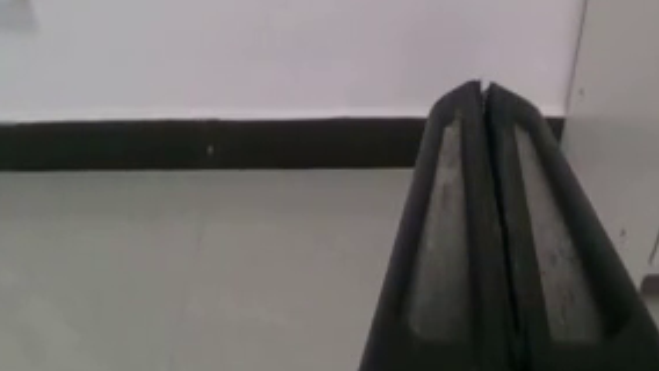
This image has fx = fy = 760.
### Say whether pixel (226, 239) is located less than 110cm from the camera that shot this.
Yes.

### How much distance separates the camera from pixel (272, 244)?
It's 71.0cm away.

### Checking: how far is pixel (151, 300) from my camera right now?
Close to 68.2cm.

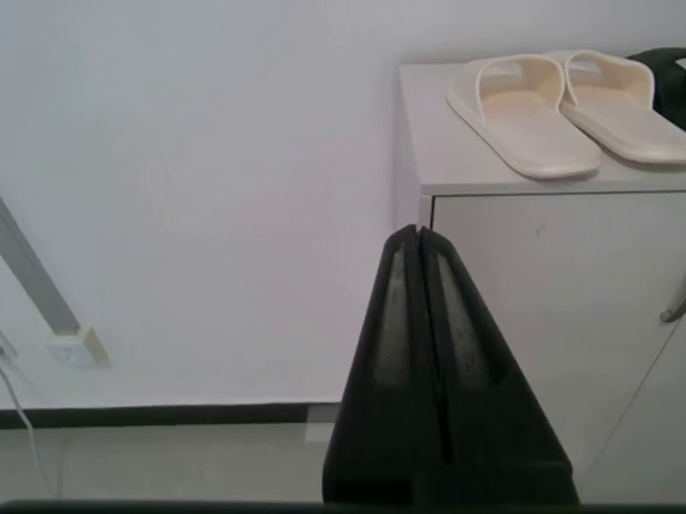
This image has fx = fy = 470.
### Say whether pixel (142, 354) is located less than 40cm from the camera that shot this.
No.

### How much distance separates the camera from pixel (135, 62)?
It's 50.3cm away.

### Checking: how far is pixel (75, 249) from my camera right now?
Close to 65.2cm.

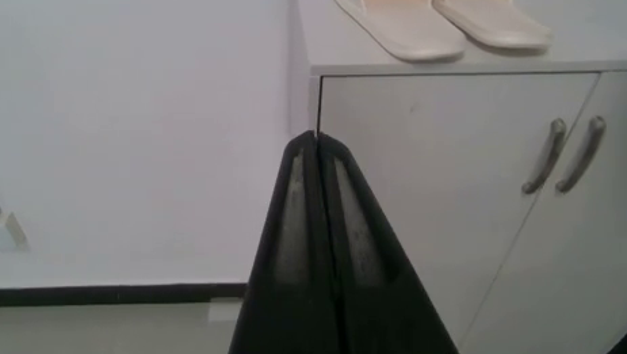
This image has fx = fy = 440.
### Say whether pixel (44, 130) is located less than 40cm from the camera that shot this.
No.

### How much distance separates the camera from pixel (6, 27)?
It's 51.4cm away.

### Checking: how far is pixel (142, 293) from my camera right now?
Close to 86.1cm.

